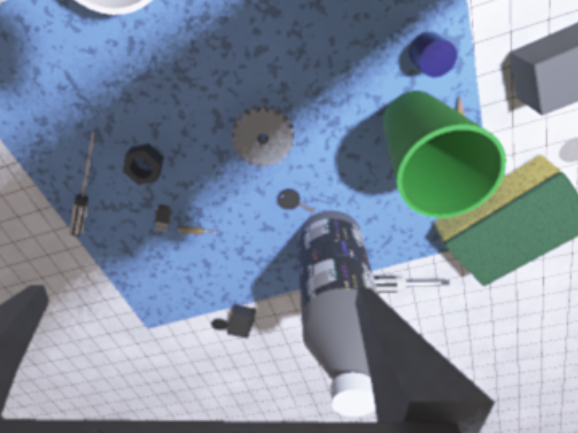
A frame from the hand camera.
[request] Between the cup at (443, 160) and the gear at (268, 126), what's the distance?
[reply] 14.6 cm
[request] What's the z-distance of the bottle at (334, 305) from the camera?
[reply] 32.1 cm
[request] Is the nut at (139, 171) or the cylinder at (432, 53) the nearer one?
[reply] the cylinder
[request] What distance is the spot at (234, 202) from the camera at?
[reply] 42.3 cm
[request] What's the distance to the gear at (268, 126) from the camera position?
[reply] 36.8 cm
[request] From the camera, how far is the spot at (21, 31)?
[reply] 33.2 cm
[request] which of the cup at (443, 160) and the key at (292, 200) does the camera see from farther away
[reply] the key
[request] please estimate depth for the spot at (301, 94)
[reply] 36.5 cm
